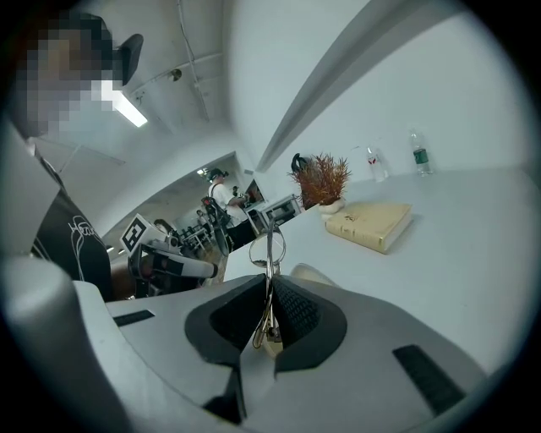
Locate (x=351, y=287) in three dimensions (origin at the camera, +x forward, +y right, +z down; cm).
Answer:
(19.9, 15.0, 13.6)

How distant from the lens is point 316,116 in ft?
2.641

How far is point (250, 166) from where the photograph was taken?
8.922 ft

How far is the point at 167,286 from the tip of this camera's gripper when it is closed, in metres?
0.194

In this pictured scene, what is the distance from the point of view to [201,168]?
2.575 metres

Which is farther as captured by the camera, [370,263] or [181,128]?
[181,128]

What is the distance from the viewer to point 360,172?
2.448 feet

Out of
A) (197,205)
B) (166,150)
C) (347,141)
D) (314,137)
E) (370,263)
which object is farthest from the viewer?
(197,205)

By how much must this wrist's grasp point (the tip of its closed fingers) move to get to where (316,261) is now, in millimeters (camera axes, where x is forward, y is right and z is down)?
(212, 126, 72)

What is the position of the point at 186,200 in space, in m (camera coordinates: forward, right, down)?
(4.265, -3.185, -0.546)

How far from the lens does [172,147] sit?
2.225m

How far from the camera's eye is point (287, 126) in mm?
1130

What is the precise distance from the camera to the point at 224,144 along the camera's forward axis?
2.521m

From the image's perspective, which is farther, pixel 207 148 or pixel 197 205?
pixel 197 205

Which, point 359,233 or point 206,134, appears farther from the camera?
point 206,134

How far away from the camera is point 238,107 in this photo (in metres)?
1.587

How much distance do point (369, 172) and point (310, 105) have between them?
666mm

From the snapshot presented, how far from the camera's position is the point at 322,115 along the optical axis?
0.755 m

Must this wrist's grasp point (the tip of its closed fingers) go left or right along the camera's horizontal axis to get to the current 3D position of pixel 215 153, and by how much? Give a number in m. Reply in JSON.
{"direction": "left", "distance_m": 1.199}

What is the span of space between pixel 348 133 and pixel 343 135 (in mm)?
46

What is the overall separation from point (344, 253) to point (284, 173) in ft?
5.655

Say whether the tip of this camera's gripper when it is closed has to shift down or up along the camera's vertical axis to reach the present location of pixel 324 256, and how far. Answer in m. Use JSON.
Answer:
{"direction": "down", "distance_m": 0.061}

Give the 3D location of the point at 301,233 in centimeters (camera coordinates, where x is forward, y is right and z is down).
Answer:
(52.2, 12.4, 8.0)

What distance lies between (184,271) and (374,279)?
12.64 inches

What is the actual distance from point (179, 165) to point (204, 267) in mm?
3087

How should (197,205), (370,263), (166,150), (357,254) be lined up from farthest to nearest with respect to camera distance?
(197,205) > (166,150) > (357,254) > (370,263)

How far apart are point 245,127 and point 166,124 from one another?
1756 millimetres
